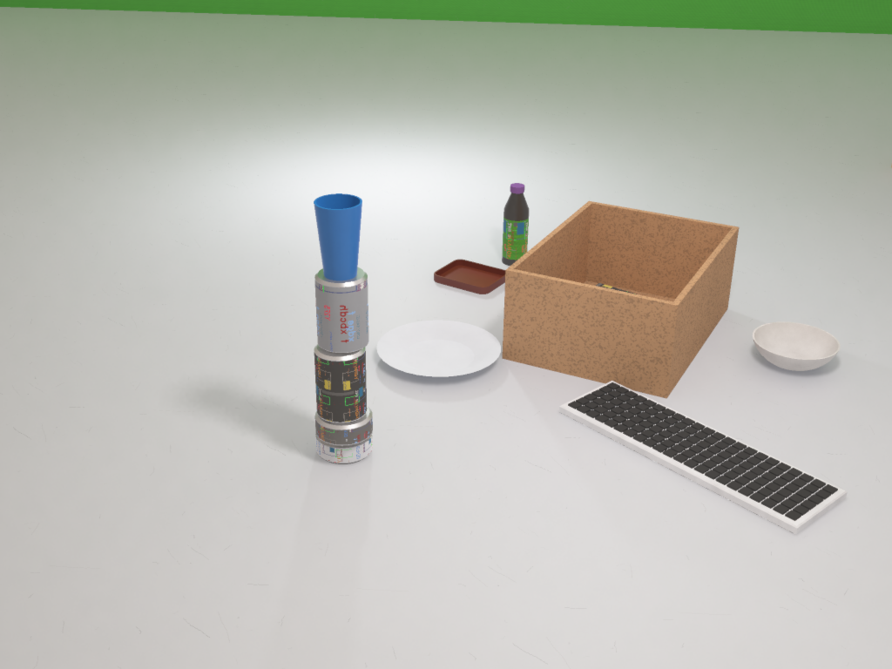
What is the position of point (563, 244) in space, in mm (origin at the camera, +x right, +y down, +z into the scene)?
(221, -170, 2073)

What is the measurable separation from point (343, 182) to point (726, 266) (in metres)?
1.12

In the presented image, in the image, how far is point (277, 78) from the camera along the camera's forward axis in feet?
12.41

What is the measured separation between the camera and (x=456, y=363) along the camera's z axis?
1.92m

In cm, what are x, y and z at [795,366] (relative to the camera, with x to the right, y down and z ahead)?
(59.7, 5.4, 187.8)

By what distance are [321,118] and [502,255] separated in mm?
1216

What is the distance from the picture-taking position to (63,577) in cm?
139.4

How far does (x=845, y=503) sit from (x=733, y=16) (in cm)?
353.2

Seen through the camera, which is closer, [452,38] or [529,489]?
[529,489]

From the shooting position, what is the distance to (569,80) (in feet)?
12.51

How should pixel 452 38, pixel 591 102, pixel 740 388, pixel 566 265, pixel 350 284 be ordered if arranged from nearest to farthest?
pixel 350 284 → pixel 740 388 → pixel 566 265 → pixel 591 102 → pixel 452 38

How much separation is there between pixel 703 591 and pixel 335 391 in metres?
0.57

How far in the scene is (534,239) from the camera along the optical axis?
2458mm

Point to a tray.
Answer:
(470,276)

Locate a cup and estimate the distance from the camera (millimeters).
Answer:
[339, 233], 1481 millimeters

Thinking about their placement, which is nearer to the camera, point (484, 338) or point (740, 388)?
point (740, 388)

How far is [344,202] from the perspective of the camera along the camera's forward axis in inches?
59.94

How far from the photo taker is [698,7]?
4.64 metres

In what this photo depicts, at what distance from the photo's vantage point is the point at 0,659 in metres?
1.26
